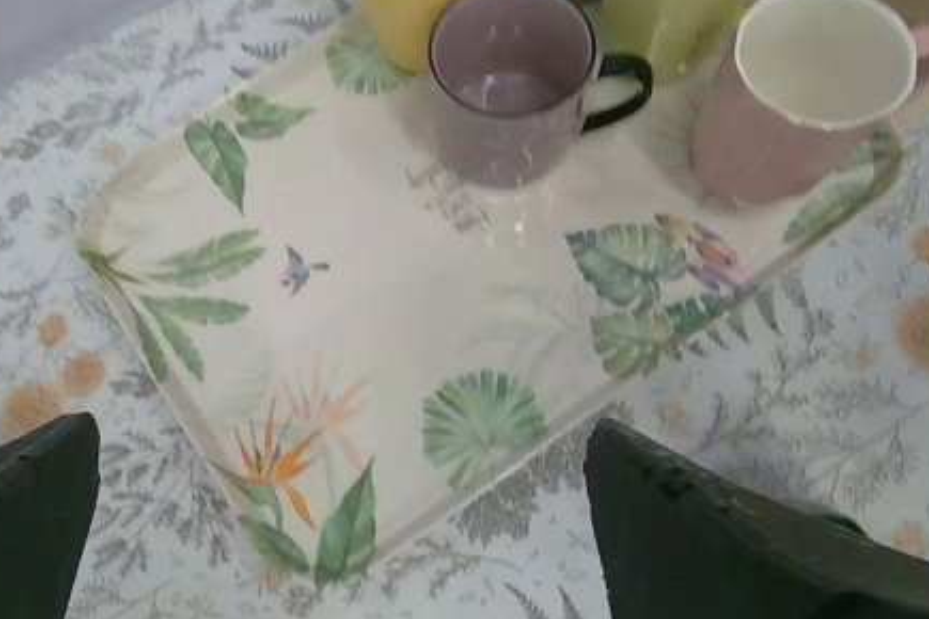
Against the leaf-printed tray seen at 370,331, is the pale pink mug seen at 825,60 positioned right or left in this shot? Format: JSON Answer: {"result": "right"}
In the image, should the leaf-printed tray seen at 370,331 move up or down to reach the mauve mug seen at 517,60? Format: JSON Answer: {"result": "up"}
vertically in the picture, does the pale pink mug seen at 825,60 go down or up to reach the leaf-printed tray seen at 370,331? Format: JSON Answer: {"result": "down"}
